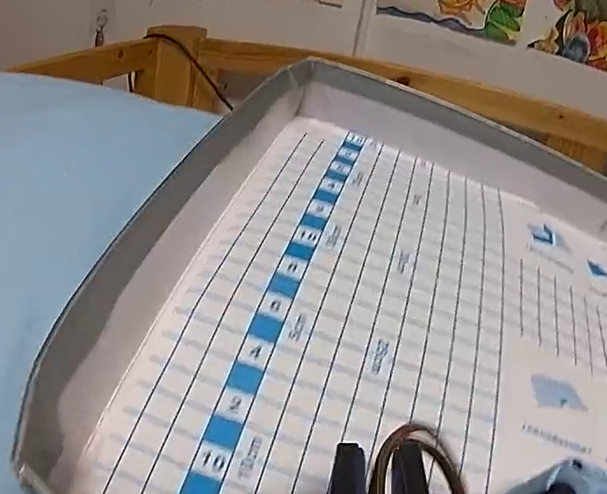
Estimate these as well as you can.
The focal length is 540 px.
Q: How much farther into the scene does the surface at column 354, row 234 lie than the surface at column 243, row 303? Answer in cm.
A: 3.9
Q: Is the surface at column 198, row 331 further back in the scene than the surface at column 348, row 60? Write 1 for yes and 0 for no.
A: 0
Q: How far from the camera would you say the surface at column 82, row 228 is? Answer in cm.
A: 18.5
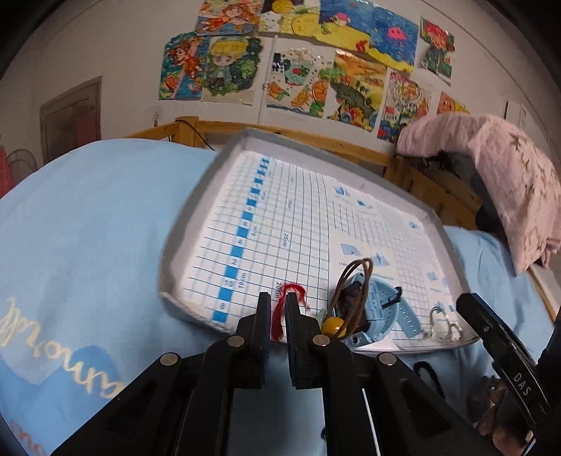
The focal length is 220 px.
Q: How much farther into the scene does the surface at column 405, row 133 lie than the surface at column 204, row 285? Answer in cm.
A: 58.3
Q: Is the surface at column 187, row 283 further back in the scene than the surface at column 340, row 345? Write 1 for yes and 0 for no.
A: 1
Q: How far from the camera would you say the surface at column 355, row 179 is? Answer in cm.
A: 30.8
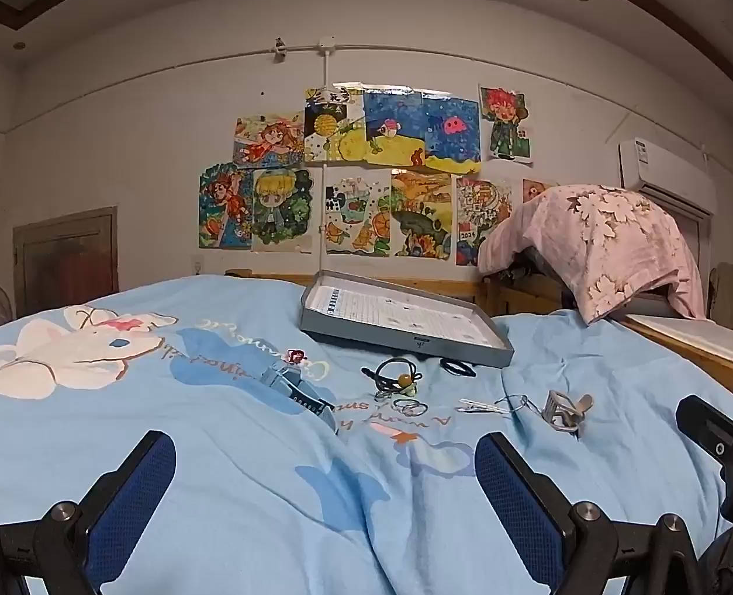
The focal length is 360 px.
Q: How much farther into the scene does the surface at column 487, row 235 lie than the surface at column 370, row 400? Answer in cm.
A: 108.1
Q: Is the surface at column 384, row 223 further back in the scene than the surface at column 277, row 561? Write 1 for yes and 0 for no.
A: 1
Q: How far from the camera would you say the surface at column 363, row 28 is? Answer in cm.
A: 134.1
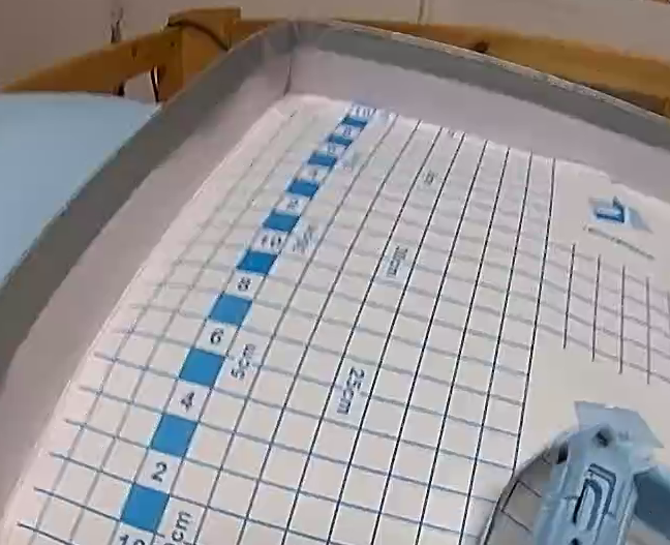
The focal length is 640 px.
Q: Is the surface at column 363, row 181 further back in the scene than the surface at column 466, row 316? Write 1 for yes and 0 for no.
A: 1
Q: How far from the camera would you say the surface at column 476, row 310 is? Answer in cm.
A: 18.5
